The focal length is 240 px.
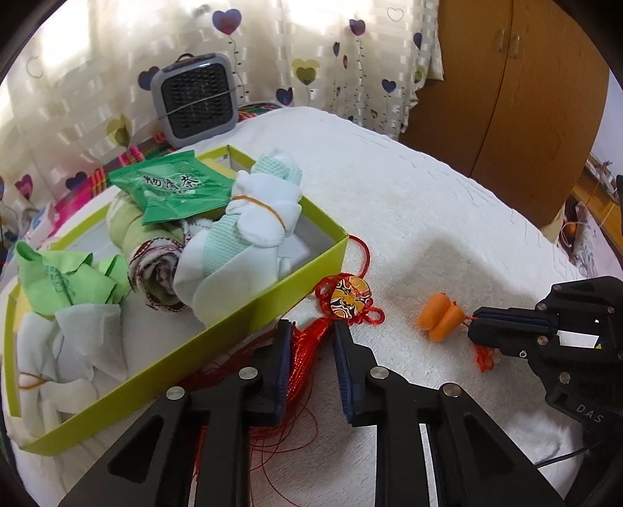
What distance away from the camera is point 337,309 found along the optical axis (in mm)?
127

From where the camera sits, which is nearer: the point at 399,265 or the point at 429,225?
the point at 399,265

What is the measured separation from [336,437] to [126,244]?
0.15 m

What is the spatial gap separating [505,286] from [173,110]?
0.42 metres

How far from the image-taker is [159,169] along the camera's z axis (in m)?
0.13

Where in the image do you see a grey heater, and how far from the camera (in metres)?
(195,101), 0.243 metres

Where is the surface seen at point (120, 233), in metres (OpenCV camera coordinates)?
(-0.120, -0.020, 0.115)

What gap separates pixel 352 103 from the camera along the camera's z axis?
26.53 inches

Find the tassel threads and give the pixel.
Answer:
[308,347]

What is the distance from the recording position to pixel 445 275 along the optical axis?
0.502 ft

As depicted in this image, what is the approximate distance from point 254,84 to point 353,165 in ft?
1.21

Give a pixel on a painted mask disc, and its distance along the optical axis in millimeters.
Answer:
(349, 298), 131 millimeters

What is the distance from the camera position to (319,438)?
9.4 centimetres

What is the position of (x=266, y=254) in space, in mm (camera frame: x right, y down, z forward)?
(-20, -5, 109)

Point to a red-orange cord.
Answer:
(485,359)

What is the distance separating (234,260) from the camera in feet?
0.35

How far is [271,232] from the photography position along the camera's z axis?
11.1 centimetres

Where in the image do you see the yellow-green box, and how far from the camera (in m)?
(273, 296), 0.108 m

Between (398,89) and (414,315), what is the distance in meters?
0.77

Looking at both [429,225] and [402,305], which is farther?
[429,225]

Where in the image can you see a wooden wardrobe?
[526,97]

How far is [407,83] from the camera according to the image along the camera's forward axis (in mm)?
570
